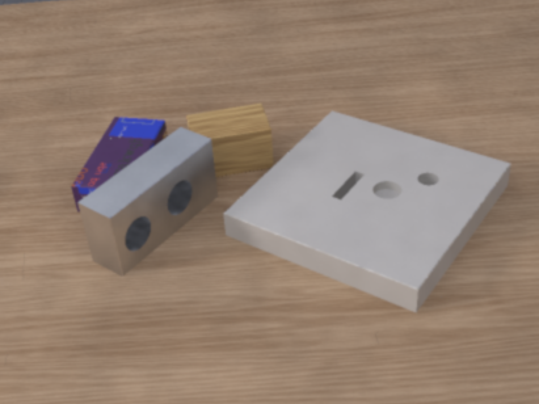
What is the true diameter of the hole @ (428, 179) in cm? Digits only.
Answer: 1.1
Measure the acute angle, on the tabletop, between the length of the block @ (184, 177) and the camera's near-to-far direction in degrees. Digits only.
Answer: 39
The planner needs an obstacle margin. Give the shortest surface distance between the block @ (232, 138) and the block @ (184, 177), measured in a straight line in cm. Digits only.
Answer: 0.5
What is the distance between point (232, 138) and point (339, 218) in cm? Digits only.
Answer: 8.3
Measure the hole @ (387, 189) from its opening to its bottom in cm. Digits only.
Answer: 0.5
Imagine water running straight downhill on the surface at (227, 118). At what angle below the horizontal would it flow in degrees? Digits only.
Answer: 0
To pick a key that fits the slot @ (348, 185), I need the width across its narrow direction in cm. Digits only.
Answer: 0.6
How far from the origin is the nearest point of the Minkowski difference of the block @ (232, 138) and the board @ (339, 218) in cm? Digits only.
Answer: 1.1
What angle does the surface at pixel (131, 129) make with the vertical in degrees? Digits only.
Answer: 90
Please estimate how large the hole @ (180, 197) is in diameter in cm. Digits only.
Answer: 2.0
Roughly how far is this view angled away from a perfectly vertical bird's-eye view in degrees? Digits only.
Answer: 51
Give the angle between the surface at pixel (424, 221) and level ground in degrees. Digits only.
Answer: 0
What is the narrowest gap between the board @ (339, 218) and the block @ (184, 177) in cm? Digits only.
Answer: 2.3
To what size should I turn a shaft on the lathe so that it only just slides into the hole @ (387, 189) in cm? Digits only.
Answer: 1.5
